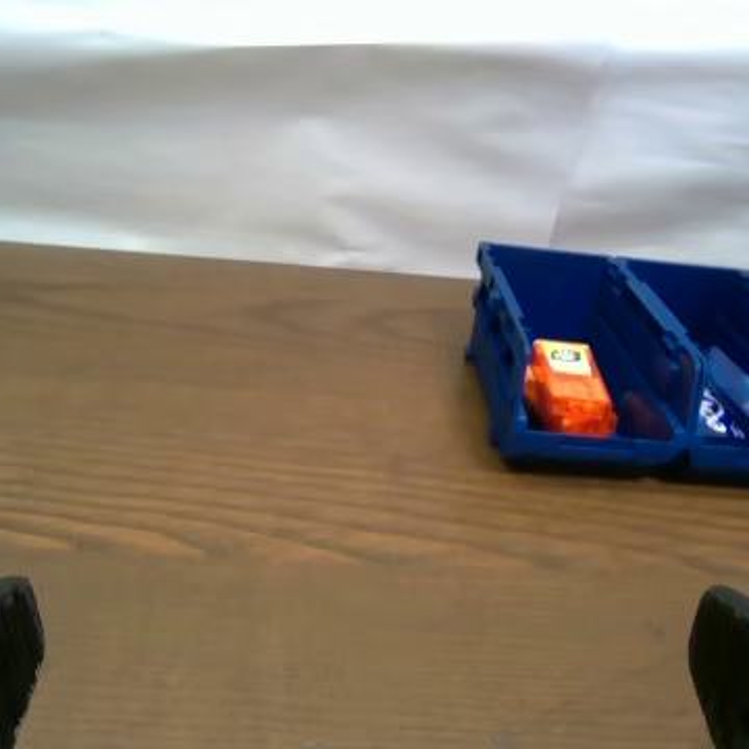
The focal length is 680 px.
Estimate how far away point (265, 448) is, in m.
0.395
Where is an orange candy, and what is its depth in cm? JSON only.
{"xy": [566, 396], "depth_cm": 38.7}
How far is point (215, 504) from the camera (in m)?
0.352
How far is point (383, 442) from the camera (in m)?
0.412
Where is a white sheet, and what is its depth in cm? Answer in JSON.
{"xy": [358, 134], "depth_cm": 55.7}
